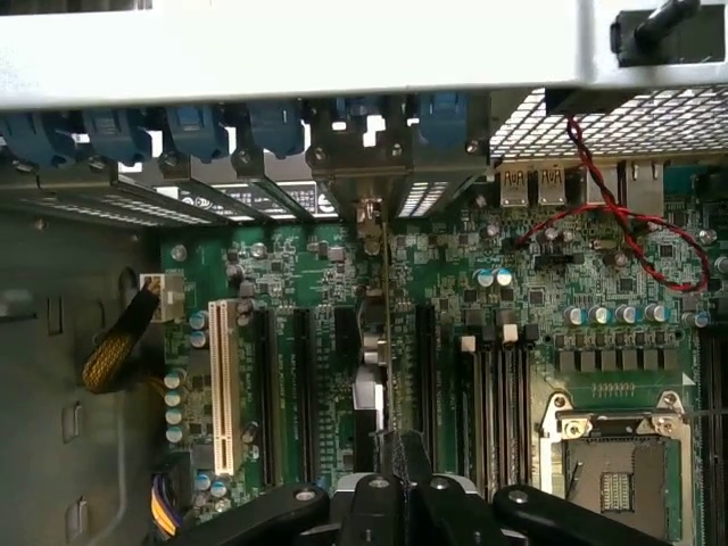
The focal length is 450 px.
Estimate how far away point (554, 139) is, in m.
0.167
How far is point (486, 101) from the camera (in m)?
0.119
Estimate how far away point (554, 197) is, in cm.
21.2
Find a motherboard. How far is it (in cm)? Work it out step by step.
Location: (544, 369)
Edge pixels: (165, 356), (700, 356)
Span in pixels = 700 - 165 = 535 px
Real span: about 27.6 cm
Distance from the camera = focal length * real span / span in pixels = 450 * 27.6 / 535 = 23.2 cm
